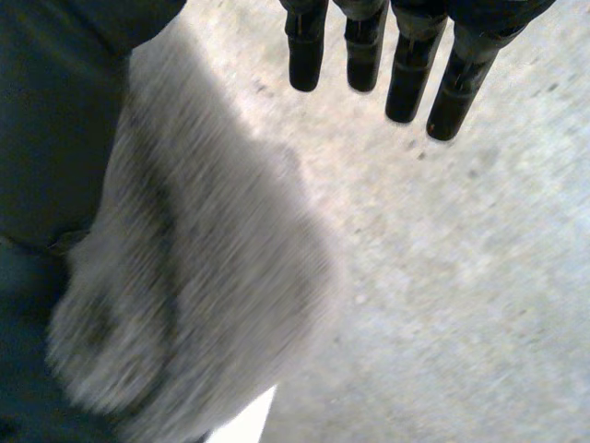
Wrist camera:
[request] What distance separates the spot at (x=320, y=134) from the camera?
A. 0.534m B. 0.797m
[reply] A.
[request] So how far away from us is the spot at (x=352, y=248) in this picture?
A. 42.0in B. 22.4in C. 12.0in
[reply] B.
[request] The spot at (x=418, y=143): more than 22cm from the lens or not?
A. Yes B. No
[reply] A.
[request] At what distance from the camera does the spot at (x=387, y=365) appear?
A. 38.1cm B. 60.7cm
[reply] B.
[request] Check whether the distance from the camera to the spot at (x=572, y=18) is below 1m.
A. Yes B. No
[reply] A.
